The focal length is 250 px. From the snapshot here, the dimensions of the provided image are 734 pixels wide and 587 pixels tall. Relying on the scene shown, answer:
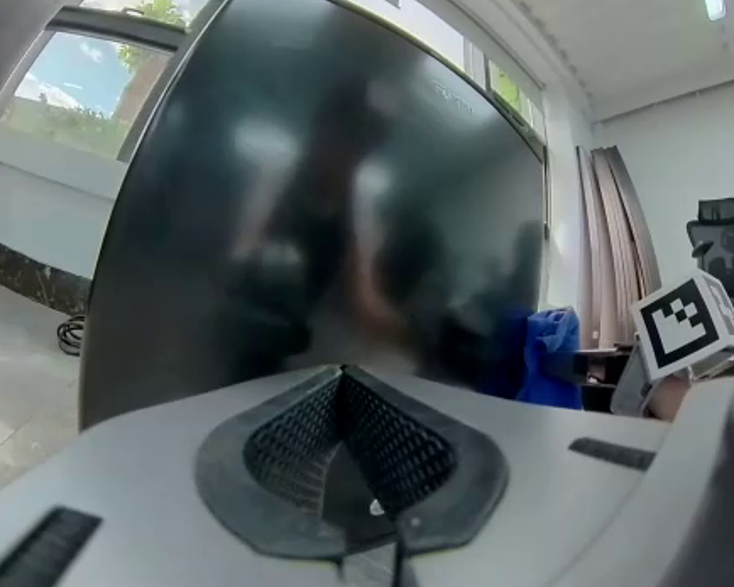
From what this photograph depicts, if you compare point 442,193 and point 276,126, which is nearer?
point 276,126

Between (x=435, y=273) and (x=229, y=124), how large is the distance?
0.580 ft

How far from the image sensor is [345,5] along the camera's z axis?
0.422 ft

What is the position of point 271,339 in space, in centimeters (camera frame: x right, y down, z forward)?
(-5.5, 2.8, 14.5)

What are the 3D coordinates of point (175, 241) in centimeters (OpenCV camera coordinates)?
(-10.1, -2.4, 11.1)

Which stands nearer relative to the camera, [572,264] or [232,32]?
[232,32]

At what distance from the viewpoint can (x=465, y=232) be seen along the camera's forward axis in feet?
0.694

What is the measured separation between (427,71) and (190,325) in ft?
0.874

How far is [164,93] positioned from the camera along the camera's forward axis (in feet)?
0.306

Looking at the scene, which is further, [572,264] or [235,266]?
[572,264]

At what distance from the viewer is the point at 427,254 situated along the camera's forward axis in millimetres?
191

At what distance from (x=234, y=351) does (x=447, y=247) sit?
170 mm

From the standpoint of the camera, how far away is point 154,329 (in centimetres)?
11.3

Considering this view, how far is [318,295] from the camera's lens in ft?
0.507

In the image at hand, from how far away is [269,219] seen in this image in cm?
13.4

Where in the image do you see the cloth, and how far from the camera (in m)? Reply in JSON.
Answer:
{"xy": [547, 357], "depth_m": 0.244}

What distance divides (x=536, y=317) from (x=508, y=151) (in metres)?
0.193

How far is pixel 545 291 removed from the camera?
1.933 m
